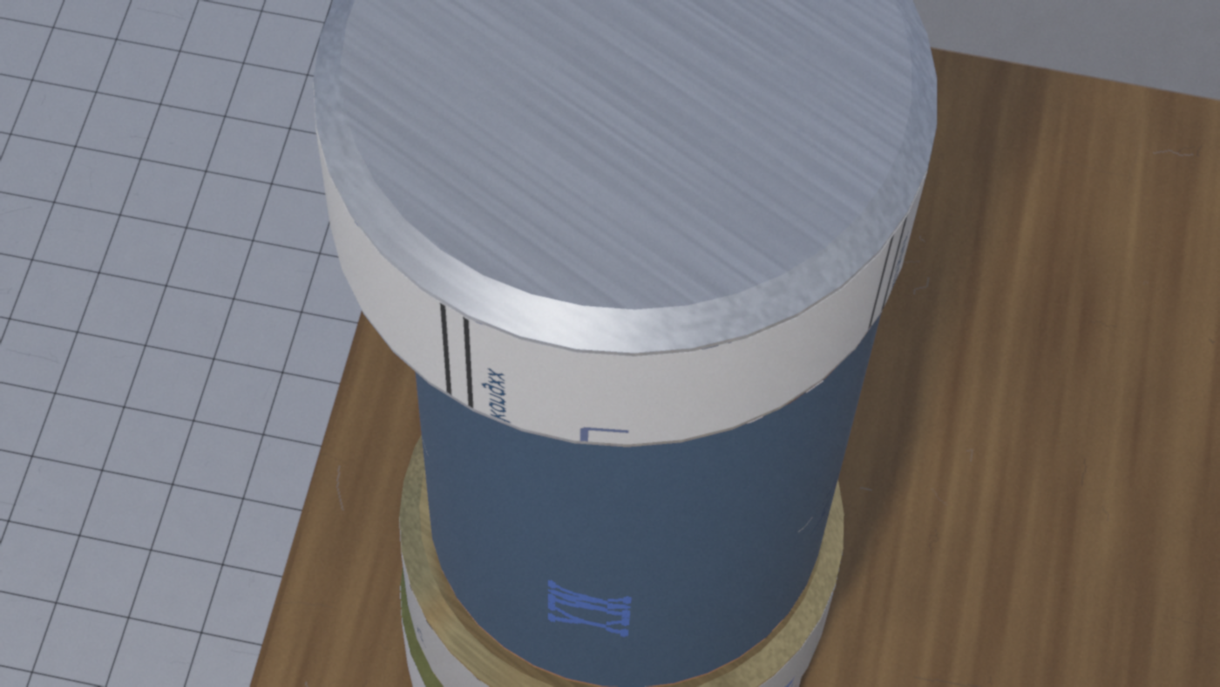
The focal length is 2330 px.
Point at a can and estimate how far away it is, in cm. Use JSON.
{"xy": [623, 198], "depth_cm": 30.4}
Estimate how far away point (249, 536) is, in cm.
126.8
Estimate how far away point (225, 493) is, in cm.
128.0
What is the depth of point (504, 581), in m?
0.395
